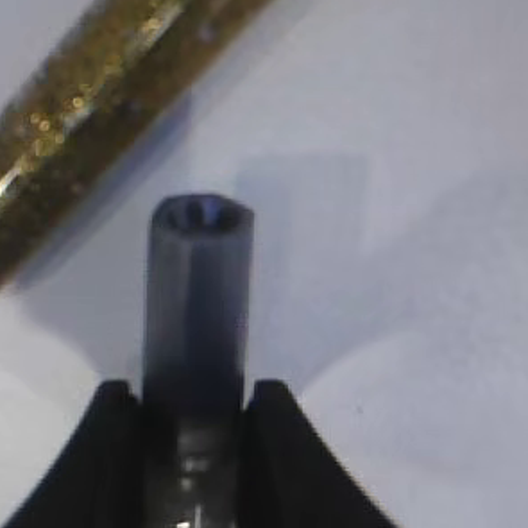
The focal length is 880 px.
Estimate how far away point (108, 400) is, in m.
0.11
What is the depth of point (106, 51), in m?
0.09
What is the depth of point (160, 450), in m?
0.11
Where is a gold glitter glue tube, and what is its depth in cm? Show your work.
Location: (140, 52)
Edges: (81, 17), (173, 102)
Span in pixels = sqrt((173 - 81)**2 + (102 - 17)**2) = 125 px
Actual span ~ 1.3 cm
Distance from the camera = focal length * actual span / span in pixels = 880 * 1.3 / 125 = 9.2 cm
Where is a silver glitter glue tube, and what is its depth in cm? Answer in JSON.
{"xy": [195, 364], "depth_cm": 10.3}
